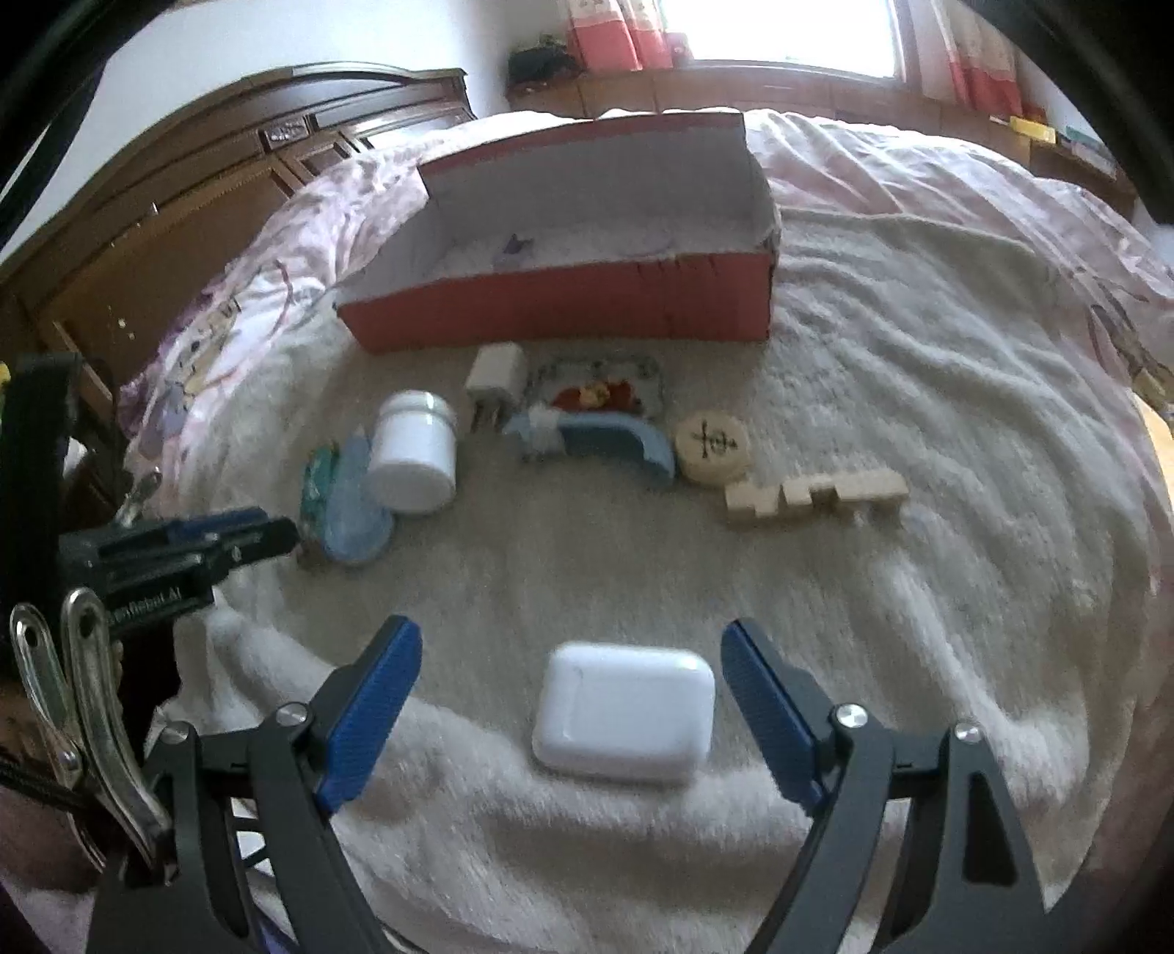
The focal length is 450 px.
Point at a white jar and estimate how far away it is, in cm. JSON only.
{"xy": [413, 448], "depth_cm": 18.0}
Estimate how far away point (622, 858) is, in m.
0.100
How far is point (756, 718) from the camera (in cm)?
8.5
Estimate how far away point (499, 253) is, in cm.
32.5
